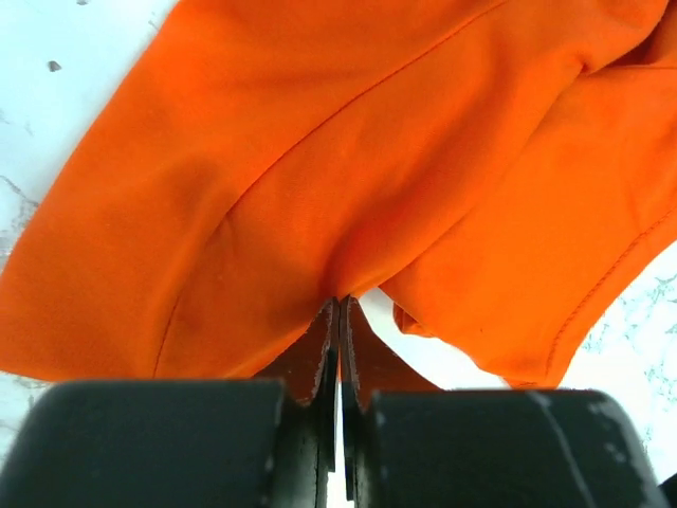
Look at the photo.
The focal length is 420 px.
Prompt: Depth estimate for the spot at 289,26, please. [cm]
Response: The spot at 289,26 sits about 13.7 centimeters away.

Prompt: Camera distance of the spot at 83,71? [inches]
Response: 5.2 inches or so.

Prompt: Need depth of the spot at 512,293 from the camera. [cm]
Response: Estimated at 18.5 centimeters.

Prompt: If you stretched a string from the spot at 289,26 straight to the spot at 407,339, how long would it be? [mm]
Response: Approximately 135 millimeters.

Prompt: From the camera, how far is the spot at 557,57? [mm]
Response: Depth: 146 millimeters.

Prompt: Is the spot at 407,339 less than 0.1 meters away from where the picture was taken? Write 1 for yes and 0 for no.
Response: 0

